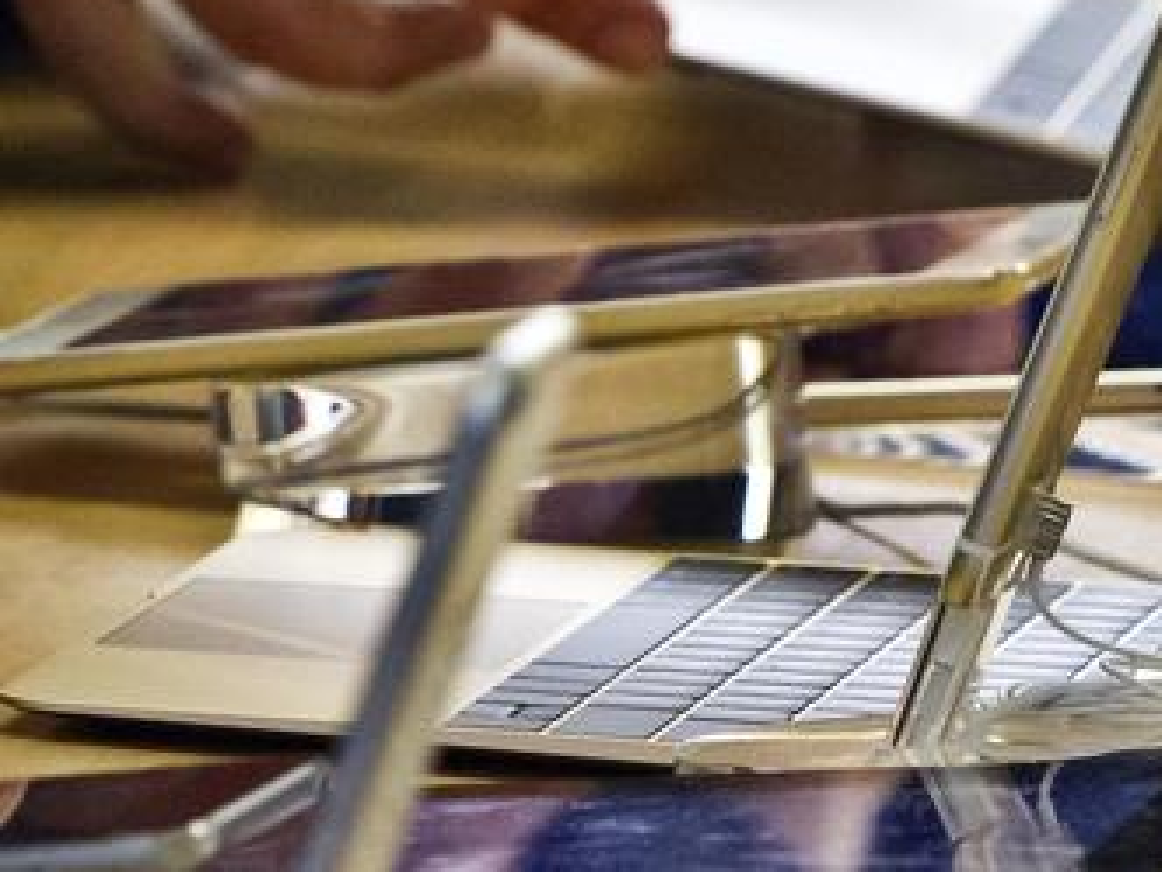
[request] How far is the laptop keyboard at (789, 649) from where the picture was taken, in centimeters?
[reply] 99.8 cm
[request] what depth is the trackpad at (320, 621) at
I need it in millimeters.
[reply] 1030 mm
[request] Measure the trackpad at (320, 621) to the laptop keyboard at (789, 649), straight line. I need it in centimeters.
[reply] 8.9 cm
